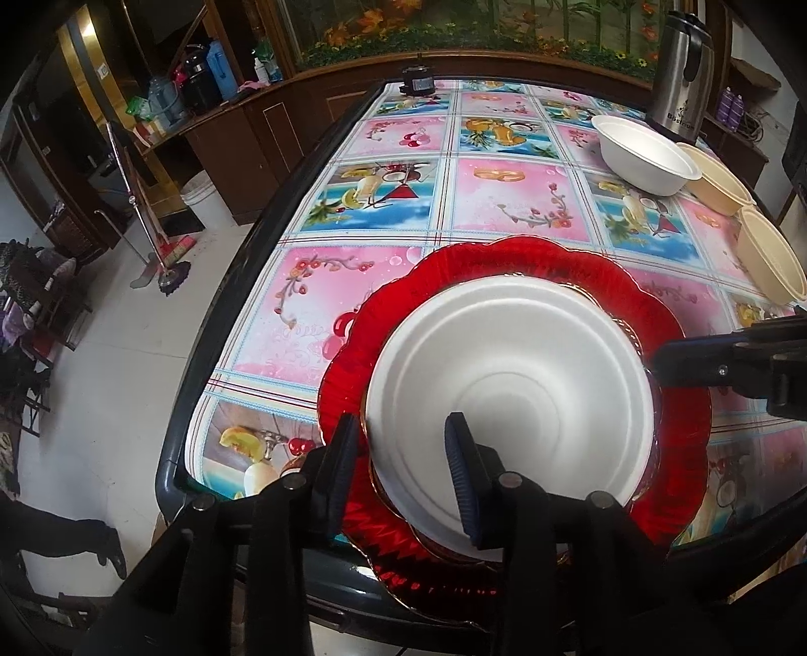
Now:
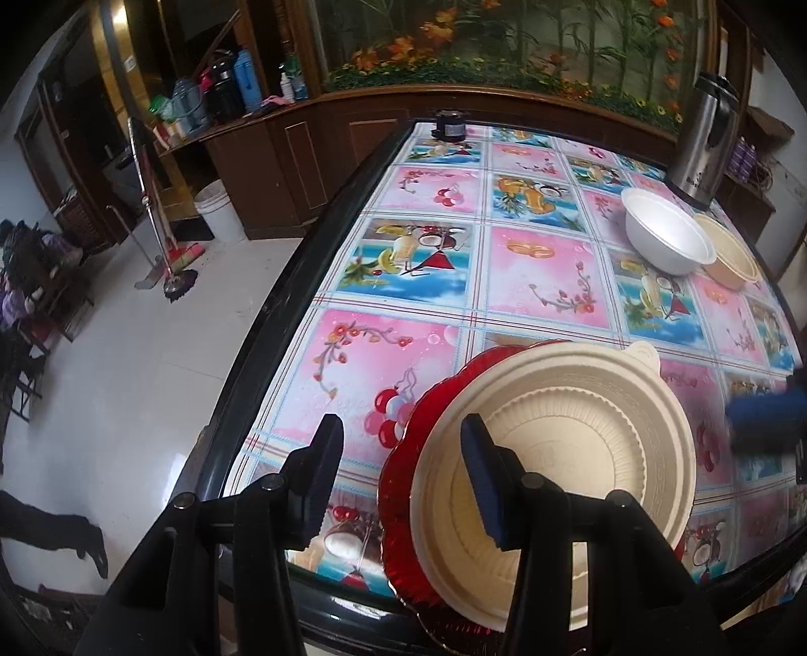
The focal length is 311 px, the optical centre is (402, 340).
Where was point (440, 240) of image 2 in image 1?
[404, 175]
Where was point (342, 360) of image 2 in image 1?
[302, 291]
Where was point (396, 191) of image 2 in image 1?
[363, 141]
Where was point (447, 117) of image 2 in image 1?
[413, 72]
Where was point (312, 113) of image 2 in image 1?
[288, 93]
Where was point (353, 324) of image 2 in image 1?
[314, 257]
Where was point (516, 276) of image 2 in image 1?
[483, 198]
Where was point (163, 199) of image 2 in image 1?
[149, 197]
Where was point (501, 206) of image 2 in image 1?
[468, 142]
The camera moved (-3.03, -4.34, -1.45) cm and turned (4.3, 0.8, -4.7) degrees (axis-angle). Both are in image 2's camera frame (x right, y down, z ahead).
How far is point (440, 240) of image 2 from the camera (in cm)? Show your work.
Same point in image 1: (404, 175)
Lens distortion: too large to triangulate
Estimated depth ~ 32.4 cm
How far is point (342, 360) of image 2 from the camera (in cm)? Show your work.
Same point in image 1: (302, 291)
Lens distortion: small
Without the rotation = (302, 291) rotated by (-4.3, -0.8, 4.7) degrees = (302, 306)
Shift in y = 306 - 360 = -54 px
Pixels from centre = 306 - 340 = -34 px
Depth = (focal length * move down - pixels from centre * move ahead) / shift = (311 * (-4.34) - (-34) * (-1.45)) / (-54) = (-1349.74 - 49.3) / (-54) = -1399.04 / (-54) = 25.9 cm
